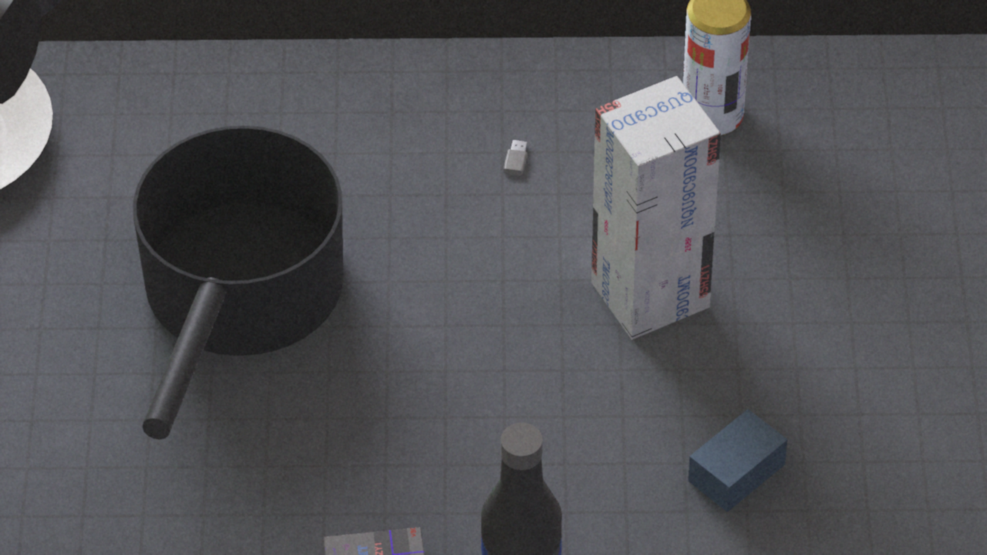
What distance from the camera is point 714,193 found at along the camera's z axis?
287.3 cm

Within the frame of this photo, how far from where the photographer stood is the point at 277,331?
294.1cm

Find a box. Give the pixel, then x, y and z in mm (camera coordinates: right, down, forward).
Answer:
(654,206), at (126, -55, 2846)

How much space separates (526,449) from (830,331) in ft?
1.477

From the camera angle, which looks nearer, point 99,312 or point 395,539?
point 395,539

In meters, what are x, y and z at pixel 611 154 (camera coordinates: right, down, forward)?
(0.093, -0.097, 2.843)

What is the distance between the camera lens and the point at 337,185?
294.6 centimetres

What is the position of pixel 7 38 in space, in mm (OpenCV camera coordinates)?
(-354, -174, 2635)

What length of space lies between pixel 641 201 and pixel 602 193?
0.070m

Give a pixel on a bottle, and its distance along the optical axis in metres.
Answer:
[521, 500], 2.640 metres

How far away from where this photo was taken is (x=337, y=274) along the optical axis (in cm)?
296.5

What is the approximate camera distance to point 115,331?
9.750 feet

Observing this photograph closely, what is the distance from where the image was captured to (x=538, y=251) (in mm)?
3024

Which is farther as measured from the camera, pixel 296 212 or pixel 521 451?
pixel 296 212

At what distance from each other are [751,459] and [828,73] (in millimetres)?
454

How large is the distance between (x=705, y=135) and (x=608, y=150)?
8.0cm

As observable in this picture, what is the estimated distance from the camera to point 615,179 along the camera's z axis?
2.856 m

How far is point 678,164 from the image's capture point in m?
2.822

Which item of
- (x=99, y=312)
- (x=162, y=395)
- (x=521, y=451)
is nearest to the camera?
(x=521, y=451)
